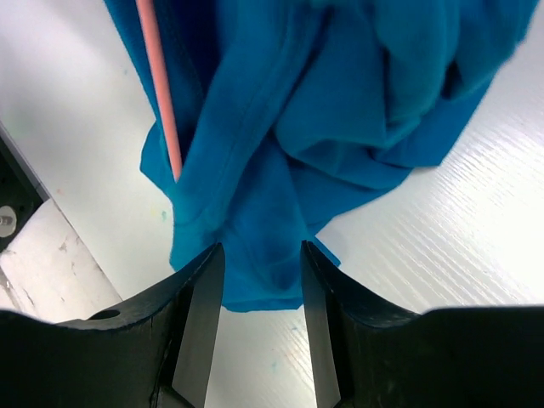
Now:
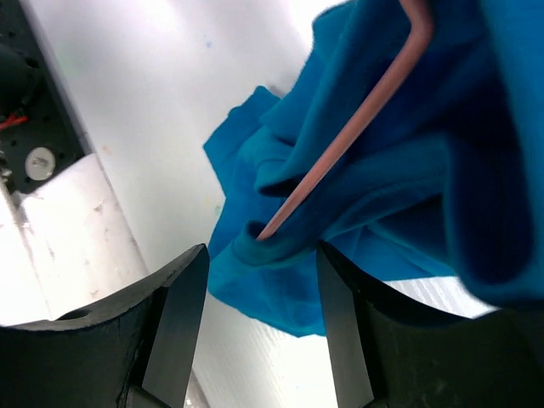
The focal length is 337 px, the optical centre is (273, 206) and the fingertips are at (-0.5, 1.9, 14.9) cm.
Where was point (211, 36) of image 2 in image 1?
[126, 64]
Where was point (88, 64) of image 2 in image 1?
[33, 122]
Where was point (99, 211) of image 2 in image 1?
[63, 249]
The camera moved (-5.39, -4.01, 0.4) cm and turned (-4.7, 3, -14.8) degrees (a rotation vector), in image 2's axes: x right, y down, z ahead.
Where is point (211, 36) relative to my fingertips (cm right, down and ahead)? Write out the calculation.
Same point in image 1: (126, 64)
Lens distortion: small
Without the rotation = (126, 64) rotated by (4.7, -3, 14.8) degrees = (146, -11)
Shift in x = 146 − 211 = -65 px
Pixels from centre = 146 − 273 = -127 px
Depth = (focal length × move right − pixels from centre × move ahead) / shift = (337 × (-5.39) − (-127) × 0.4) / (-65) = (-1816.43 − (-50.8)) / (-65) = -1765.63 / (-65) = 27.2 cm
Right of the camera ≈ -5.1 cm
Down from the camera ≈ -13.9 cm
Offset = (right, down, depth) − fingertips = (-5.1, -13.9, 27.2) − (-0.5, 1.9, 14.9) = (-4.6, -15.8, 12.3) cm
If I closed now, would that point be between the fingertips? no
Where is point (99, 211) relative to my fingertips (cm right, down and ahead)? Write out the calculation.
Same point in image 1: (63, 249)
Lens distortion: small
Without the rotation = (63, 249) rotated by (4.7, -3, 14.8) degrees = (37, 163)
Shift in x = 37 − 99 = -62 px
Pixels from centre = 37 − 273 = -236 px
Depth = (focal length × move right − pixels from centre × move ahead) / shift = (337 × (-5.39) − (-236) × 0.4) / (-62) = (-1816.43 − (-94.4)) / (-62) = -1722.03 / (-62) = 27.8 cm
Right of the camera ≈ -14.5 cm
Down from the camera ≈ 0.4 cm
Offset = (right, down, depth) − fingertips = (-14.5, 0.4, 27.8) − (-0.5, 1.9, 14.9) = (-14.0, -1.5, 12.9) cm
If I closed now, would that point be between the fingertips? no
